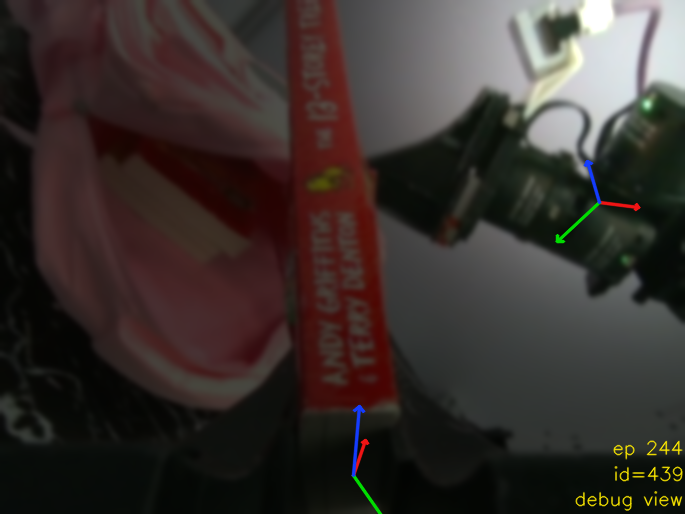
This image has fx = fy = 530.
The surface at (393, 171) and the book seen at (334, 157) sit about 0.24 m from each other.
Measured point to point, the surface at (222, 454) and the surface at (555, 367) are 0.83 m apart.
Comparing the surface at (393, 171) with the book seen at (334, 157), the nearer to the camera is the book seen at (334, 157).
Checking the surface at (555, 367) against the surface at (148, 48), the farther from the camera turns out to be the surface at (555, 367).
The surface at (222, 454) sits 0.07 m from the camera.
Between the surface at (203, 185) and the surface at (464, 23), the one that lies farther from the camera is the surface at (464, 23).
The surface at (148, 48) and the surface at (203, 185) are 0.12 m apart.
